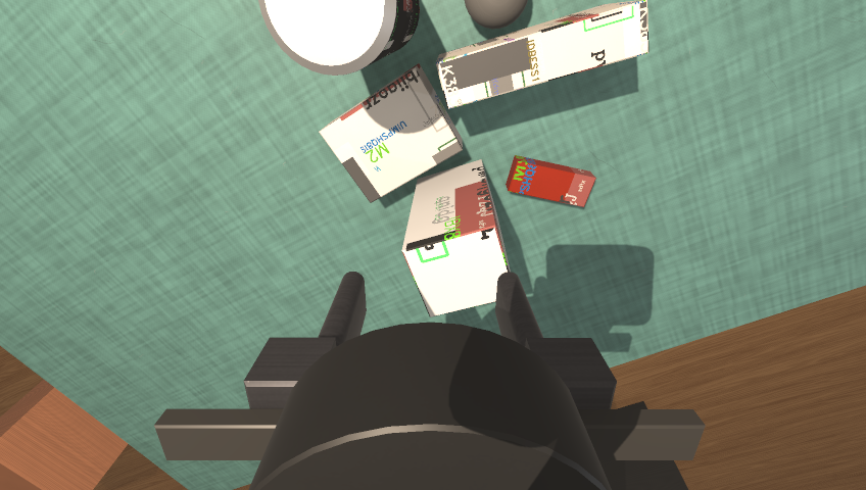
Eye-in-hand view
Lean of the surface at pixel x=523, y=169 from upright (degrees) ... 89
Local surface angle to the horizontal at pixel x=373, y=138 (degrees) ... 0
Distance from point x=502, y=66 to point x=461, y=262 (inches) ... 4.3
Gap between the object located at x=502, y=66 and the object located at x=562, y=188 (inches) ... 2.2
